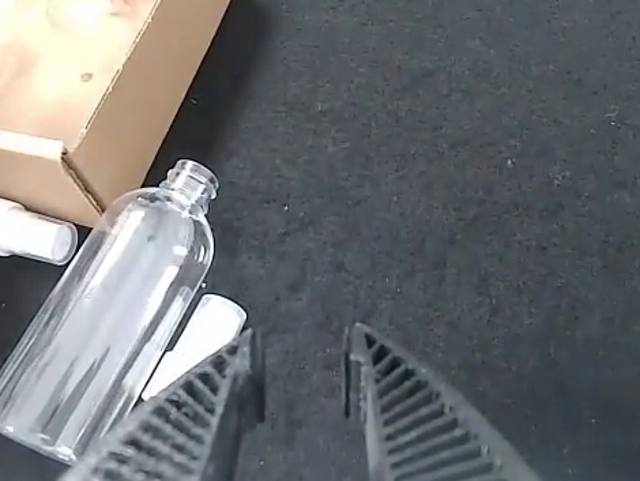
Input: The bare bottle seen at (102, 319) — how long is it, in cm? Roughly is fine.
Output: 10
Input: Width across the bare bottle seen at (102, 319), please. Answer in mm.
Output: 39
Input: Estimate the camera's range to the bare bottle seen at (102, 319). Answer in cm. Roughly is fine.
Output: 19
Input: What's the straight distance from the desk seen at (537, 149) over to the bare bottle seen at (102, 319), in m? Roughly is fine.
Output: 0.17
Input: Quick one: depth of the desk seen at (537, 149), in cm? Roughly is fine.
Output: 23
